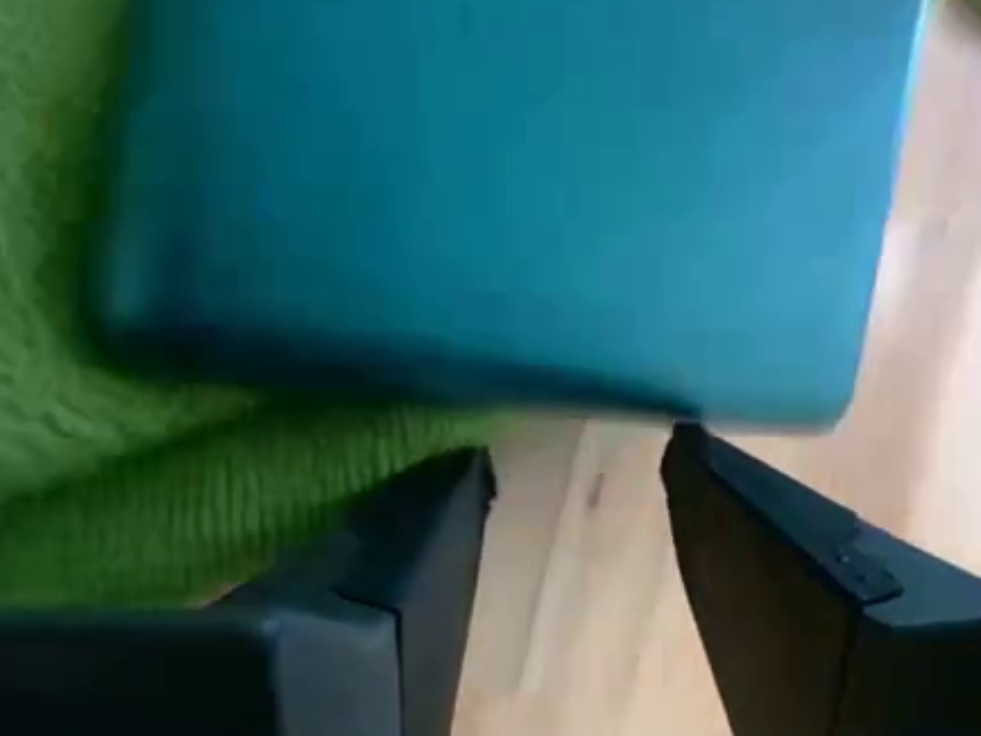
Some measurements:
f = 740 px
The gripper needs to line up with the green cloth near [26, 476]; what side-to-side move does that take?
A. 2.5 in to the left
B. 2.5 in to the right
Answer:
A
